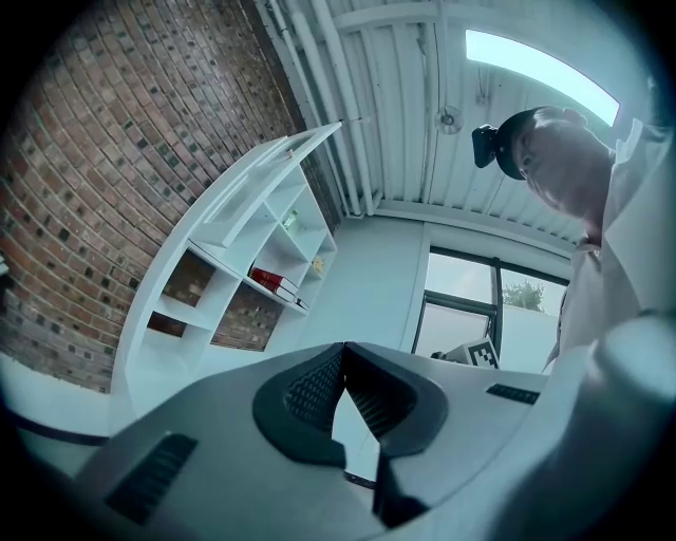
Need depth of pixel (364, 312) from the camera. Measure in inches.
54.9in.

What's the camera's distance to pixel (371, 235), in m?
1.846m.

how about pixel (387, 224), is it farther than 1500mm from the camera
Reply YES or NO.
YES.

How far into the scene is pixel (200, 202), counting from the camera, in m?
0.512m.

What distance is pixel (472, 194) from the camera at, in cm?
136.9cm.

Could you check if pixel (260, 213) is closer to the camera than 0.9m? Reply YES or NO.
YES.

